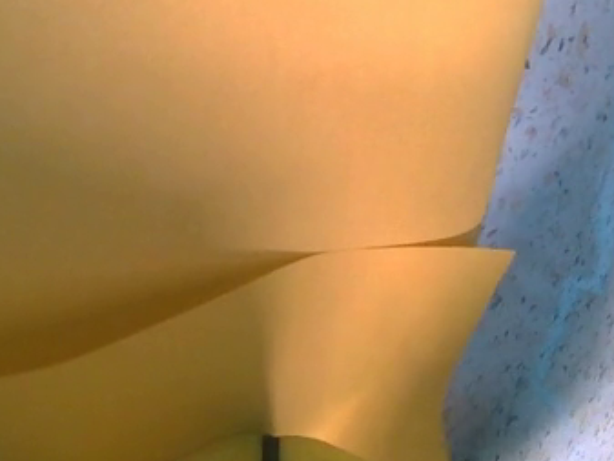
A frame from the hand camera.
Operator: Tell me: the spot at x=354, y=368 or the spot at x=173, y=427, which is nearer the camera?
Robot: spot at x=173, y=427
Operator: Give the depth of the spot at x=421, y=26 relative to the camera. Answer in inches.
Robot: 3.4
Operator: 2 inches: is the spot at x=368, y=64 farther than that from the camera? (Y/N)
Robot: Y
